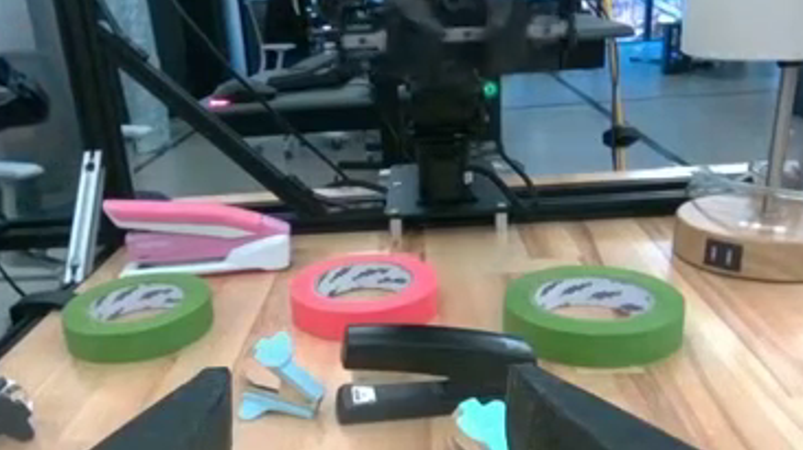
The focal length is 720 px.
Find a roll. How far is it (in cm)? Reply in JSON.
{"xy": [632, 339], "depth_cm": 45.2}
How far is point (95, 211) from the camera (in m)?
0.756
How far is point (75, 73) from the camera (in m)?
0.728
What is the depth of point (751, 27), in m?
0.501
